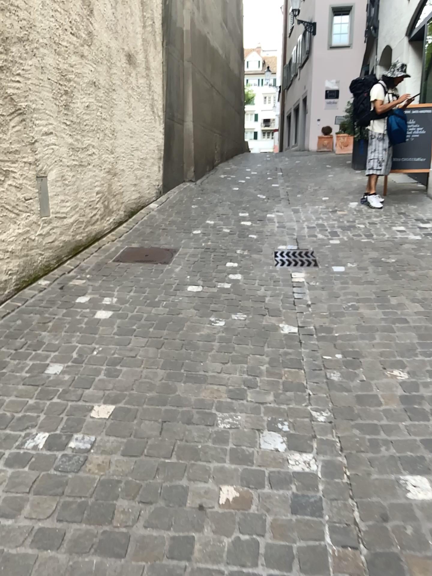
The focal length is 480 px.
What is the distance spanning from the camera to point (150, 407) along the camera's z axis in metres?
2.14

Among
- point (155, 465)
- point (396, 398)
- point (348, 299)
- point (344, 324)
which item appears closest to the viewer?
point (155, 465)

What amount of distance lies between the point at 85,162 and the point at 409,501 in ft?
11.8

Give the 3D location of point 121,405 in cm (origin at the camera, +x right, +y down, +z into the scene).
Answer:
(-42, 55, 215)

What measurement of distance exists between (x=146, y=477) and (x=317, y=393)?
92 cm

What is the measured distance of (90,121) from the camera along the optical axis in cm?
429

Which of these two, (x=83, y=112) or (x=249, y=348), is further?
(x=83, y=112)

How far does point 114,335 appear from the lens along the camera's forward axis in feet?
9.14

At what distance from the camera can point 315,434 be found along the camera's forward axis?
6.56 feet

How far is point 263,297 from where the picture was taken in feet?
11.1

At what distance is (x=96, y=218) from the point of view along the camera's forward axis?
4508 millimetres

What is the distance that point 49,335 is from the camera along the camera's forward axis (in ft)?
9.08

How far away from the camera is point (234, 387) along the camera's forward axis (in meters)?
2.31

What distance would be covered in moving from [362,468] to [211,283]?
6.54ft

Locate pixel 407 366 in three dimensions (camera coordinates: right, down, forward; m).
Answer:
(0.98, 0.43, 2.46)

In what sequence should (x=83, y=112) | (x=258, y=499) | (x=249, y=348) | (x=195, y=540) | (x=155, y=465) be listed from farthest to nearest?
(x=83, y=112) → (x=249, y=348) → (x=155, y=465) → (x=258, y=499) → (x=195, y=540)

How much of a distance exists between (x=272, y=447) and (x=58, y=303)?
1.87 m

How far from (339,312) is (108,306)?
4.95ft

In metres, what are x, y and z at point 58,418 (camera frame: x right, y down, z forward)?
(-0.66, 0.58, 2.04)

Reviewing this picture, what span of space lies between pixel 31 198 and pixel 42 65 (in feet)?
3.28

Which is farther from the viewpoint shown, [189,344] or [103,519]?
[189,344]

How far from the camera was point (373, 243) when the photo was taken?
15.0 feet

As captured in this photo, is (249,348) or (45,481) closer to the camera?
(45,481)
